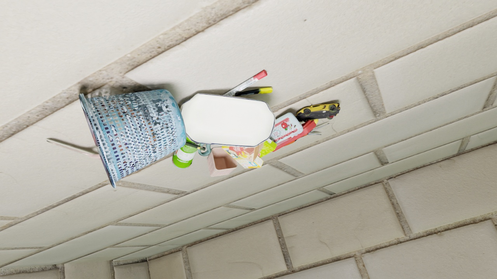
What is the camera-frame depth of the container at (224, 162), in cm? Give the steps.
Edge pixels: (208, 163), (237, 163)
True size across the line of sight ≈ 11.1 cm
Size in the image = 237 − 208 = 29 px
Focal length ≈ 360 px
Distance = focal length × true size / size in the image = 360 × 11.1 / 29 = 137.8 cm
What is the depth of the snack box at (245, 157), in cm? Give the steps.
Edge pixels: (221, 147), (262, 145)
True size across the line of sight ≈ 14.7 cm
Size in the image = √((262 − 221)² + (147 − 145)²) = 41 px
Distance = focal length × true size / size in the image = 360 × 14.7 / 41 = 129.1 cm
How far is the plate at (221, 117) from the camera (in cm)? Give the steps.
Edge pixels: (181, 114), (274, 124)
True size across the line of sight ≈ 26.1 cm
Size in the image = √((274 − 181)² + (124 − 114)²) = 94 px
Distance = focal length × true size / size in the image = 360 × 26.1 / 94 = 100.0 cm
